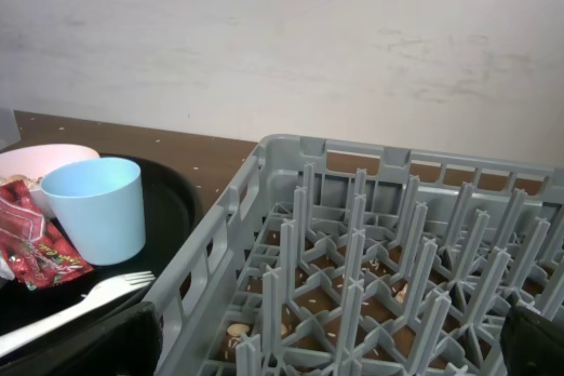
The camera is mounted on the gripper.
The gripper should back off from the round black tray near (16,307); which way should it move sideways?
right
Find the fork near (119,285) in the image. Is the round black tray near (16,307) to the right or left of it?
left
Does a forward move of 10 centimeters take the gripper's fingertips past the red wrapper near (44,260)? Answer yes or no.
No
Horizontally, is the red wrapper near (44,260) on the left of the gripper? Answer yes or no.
Yes
